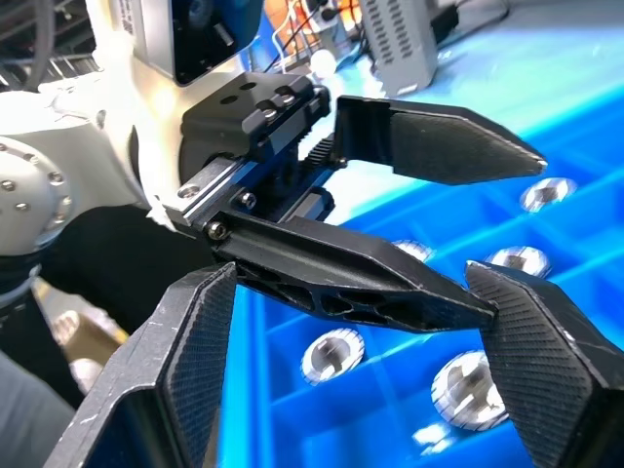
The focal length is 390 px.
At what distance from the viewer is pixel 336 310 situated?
9.8 centimetres

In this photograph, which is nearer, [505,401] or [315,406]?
[505,401]

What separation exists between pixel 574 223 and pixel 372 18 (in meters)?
0.448

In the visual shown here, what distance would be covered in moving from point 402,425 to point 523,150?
0.126 m

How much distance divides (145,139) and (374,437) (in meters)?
0.157

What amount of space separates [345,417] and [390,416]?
0.070 feet

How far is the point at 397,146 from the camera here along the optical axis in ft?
0.447

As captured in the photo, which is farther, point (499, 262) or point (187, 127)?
point (499, 262)

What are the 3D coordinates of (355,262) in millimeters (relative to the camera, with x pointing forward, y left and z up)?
(91, -12, -6)

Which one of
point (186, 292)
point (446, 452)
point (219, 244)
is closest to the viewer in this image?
point (186, 292)

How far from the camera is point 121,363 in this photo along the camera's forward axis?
0.064 m

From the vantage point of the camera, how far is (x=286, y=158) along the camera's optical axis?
0.442ft

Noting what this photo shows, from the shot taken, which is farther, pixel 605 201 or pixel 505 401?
pixel 605 201

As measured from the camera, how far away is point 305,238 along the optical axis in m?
0.096

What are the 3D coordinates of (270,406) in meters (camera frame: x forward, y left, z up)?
(0.180, 0.017, -0.080)

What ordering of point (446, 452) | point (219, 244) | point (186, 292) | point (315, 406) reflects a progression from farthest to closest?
point (315, 406) → point (446, 452) → point (219, 244) → point (186, 292)

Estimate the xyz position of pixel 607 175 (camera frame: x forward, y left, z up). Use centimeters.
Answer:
(21.4, -17.1, 3.5)

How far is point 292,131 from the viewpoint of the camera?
0.431 ft

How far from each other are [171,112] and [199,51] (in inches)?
0.87

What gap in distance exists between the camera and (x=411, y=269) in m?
0.088

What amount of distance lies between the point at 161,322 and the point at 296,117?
8.7 centimetres

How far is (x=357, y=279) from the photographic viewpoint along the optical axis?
90mm

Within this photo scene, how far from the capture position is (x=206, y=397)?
75 millimetres
